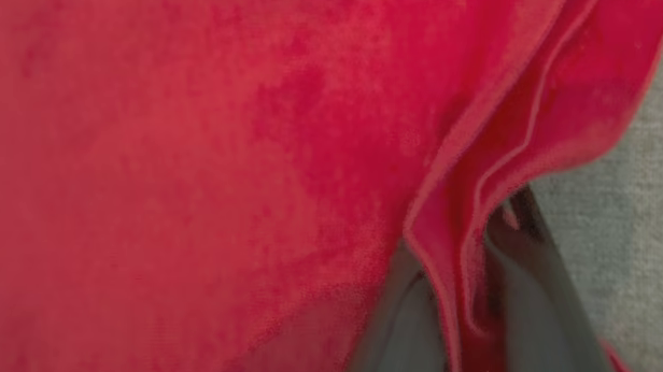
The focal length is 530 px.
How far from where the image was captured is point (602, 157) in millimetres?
85

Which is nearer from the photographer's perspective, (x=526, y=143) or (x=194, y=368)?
(x=526, y=143)

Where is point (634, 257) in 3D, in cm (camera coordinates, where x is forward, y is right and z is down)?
(8.6, 5.2, 1.3)

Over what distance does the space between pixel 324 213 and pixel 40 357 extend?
0.182 feet

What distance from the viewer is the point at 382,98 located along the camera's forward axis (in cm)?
8.8

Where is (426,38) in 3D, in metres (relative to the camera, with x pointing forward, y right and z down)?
(0.086, 0.016, -0.025)

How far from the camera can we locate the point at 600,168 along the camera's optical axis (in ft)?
0.28

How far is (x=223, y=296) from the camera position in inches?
3.86

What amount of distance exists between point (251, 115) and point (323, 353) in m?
0.04

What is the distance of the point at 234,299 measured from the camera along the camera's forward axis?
98mm

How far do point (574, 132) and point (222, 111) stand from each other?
0.194 feet

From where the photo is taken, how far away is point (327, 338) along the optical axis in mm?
93

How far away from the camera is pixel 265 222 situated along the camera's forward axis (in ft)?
0.31

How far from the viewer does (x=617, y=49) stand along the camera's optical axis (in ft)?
0.26

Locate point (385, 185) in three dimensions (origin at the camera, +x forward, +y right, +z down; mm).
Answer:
(89, 9, 0)

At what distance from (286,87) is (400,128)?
21 mm

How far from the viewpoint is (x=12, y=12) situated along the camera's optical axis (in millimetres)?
104

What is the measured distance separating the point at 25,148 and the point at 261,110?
0.138 ft

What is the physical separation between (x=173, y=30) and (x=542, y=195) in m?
0.07

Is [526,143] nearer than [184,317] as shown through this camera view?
Yes
